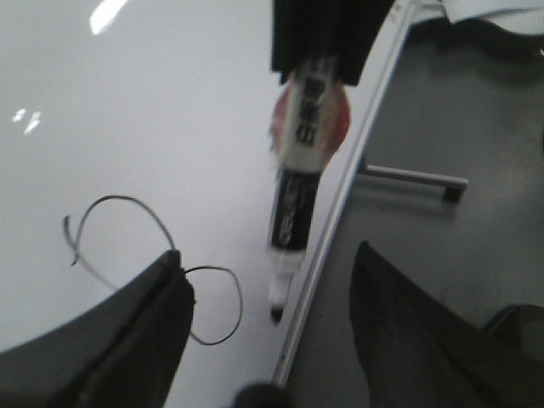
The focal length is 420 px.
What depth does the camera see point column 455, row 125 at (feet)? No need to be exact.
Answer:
about 5 ft
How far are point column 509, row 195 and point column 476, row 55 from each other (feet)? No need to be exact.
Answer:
about 2 ft
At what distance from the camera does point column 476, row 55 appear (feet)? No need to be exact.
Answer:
about 5 ft
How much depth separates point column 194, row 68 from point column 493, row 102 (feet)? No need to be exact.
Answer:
about 3 ft
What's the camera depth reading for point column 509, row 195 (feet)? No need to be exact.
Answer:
about 4 ft
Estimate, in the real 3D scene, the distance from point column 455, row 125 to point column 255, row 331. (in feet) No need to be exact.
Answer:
about 4 ft
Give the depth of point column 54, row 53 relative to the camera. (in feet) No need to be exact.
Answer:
about 1 ft
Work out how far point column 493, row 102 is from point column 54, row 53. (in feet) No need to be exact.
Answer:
about 5 ft
